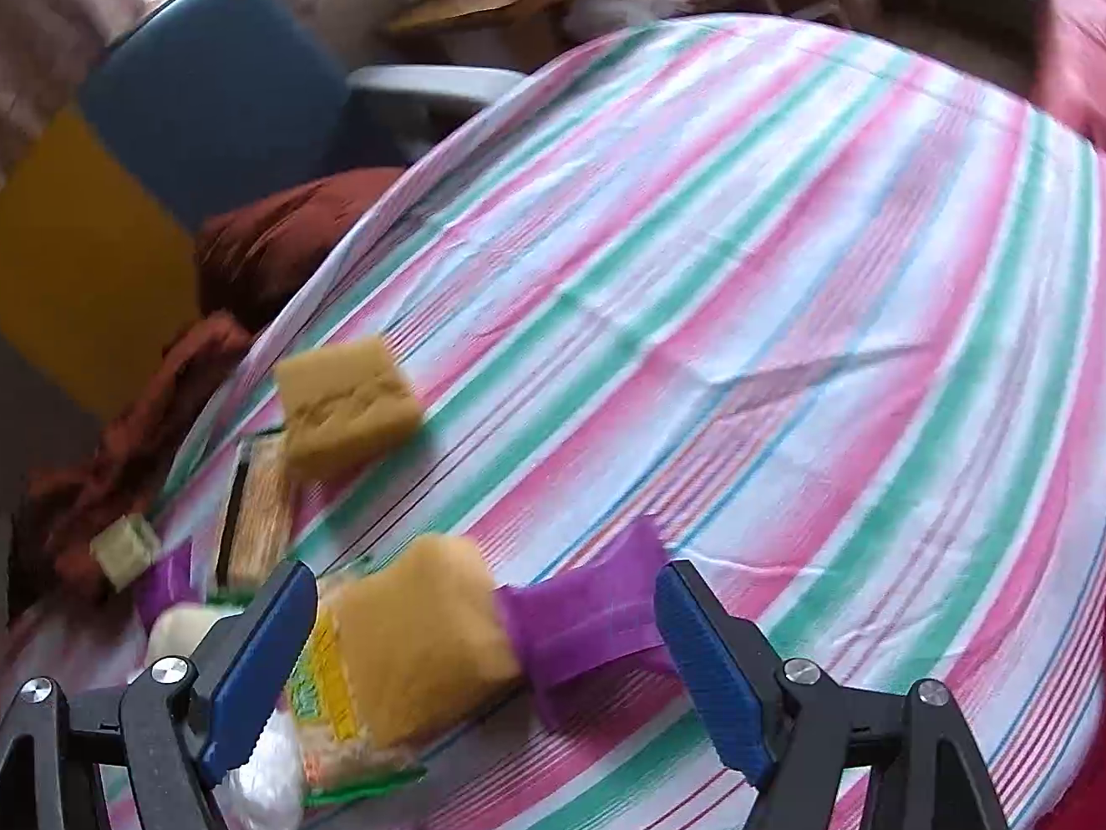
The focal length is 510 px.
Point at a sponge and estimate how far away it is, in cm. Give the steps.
Position in the image: (349, 406)
Edge pixels: (285, 430), (402, 375)
Size in pixels = sqrt((402 - 285)^2 + (430 - 375)^2) = 129 px
Physical size: about 6.6 cm
Distance = focal length * physical size / size in pixels = 510 * 6.6 / 129 = 26.1 cm
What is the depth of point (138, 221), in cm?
66.4
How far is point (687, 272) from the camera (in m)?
0.232
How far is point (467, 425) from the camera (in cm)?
24.9
